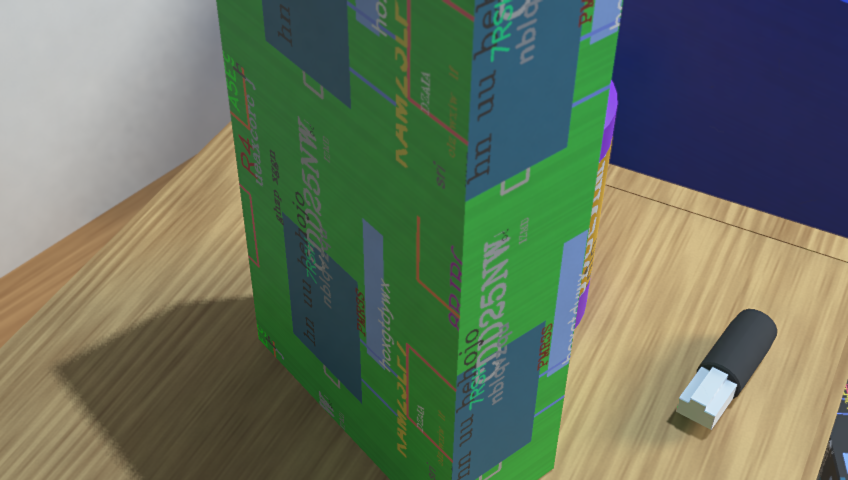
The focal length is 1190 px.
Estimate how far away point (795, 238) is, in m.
0.41
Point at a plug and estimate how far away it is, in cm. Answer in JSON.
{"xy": [727, 367], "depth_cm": 35.3}
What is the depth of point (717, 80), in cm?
72.7
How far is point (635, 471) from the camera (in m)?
0.34
